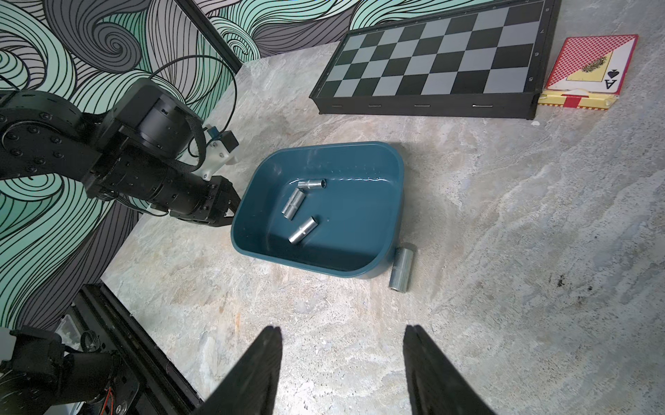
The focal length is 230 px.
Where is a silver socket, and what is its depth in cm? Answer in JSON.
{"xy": [306, 228], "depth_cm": 34.2}
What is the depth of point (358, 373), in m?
0.252
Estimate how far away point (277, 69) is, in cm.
61.7
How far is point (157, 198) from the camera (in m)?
0.299
